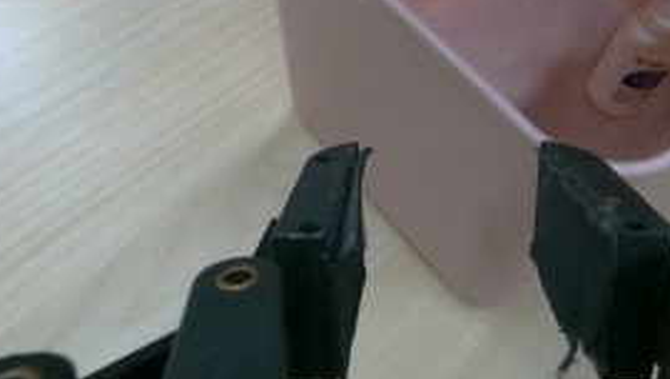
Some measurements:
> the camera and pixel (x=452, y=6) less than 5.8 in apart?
No.
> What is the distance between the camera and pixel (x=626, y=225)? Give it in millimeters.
69 mm.
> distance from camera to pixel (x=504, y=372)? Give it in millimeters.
213 mm.
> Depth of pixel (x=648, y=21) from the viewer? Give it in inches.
9 in.
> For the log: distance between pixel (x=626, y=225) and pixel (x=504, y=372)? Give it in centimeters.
16 cm.
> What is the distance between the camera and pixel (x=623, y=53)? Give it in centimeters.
24 cm.
